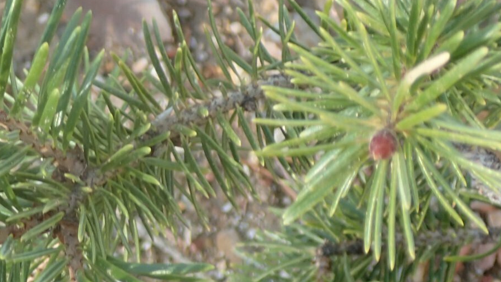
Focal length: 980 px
[request] Please compare the spot at pixel <483, 277> and the lichen-covered branch near <182, 124> and say which is nearer to the camera.
[reply] the lichen-covered branch near <182, 124>
[request] Tell me how far into the scene the spot at pixel <122, 274> sits, measured from the camera.
[reply] roughly 16.1 centimeters
[request] how far away is the spot at pixel <131, 193> from the camera in this shot
[reply] roughly 17.7 centimeters
[request] What depth does the camera see the spot at pixel <60, 234> at?
[reply] roughly 17.1 centimeters
[request] What's the distance between the lichen-covered branch near <182, 124> and the spot at pixel <483, 277>?
[reply] roughly 13.4 centimeters
[request] Please determine how far apart the spot at pixel <122, 274> and the spot at pixel <60, 234> are.
[reply] roughly 1.6 centimeters
